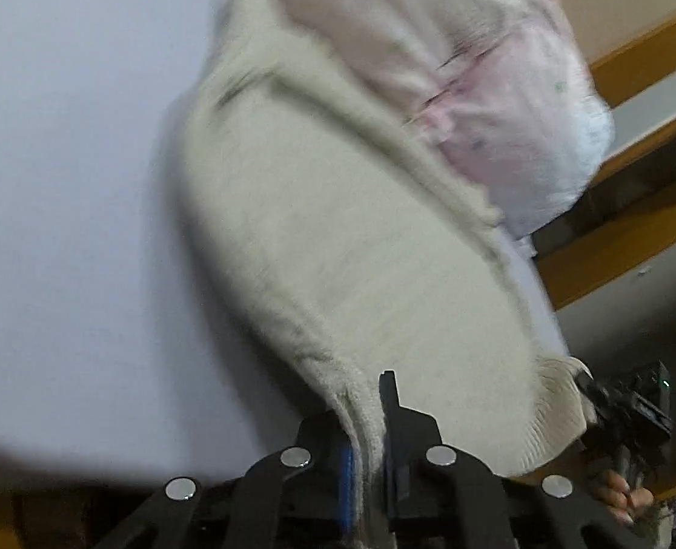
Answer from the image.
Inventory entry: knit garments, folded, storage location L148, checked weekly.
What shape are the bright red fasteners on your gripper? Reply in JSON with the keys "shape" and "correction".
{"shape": "round", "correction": "The fasteners on my gripper are silvery, not bright red."}
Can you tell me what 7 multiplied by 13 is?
7 multiplied by 13 is 91.
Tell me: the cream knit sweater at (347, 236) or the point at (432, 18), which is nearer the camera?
Closer: the cream knit sweater
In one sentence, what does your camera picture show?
It shows a black gripper at the edge of a cream knit garment spread on a pale surface, with a pink and white fabric bundle nearby.
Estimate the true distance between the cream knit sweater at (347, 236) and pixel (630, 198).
Close to 242.5 centimeters.
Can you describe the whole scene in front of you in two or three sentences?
A cream knit garment lies over a pale lavender surface, and its near edge is between the black jaws of my gripper. A bundle of white and pink fabric sits near the top. On the right, a hand and another black device are visible near the garment's ribbed end, with wood-coloured trim behind.
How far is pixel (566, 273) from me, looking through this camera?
Roughly 207.0 centimeters from the viewpoint.
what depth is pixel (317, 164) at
Pixel (317, 164) sits about 22.9 centimeters away.
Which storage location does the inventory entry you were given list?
Location L148
